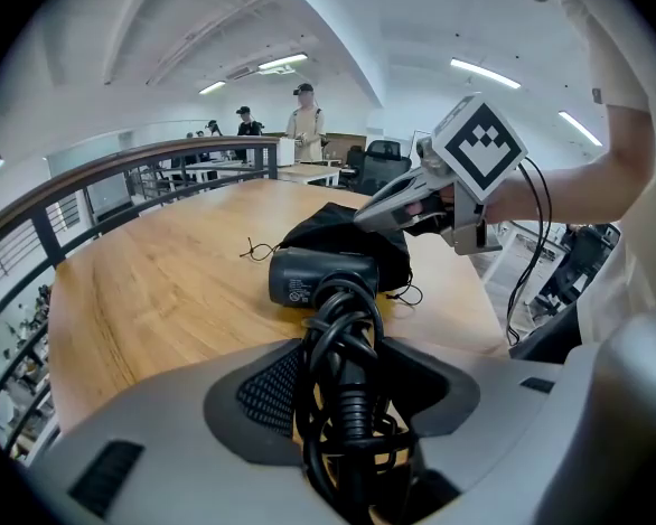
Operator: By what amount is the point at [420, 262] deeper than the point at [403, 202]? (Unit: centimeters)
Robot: The point at [420, 262] is 16.4 centimetres farther back.
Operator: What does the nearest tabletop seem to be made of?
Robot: It seems to be made of wood, or something with a wood-look finish.
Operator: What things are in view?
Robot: In view are a table, a black bag, a black cylindrical object with a coiled cable, a gripper with a patterned marker, a railing, office chairs, ceiling lights and some people.
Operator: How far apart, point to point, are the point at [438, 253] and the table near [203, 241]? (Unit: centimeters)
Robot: I get 52.3 centimetres.
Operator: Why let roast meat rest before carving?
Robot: Resting helps the meat keep more of its juices when it is cut.
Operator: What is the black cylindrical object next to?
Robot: It is next to a black cloth bag.
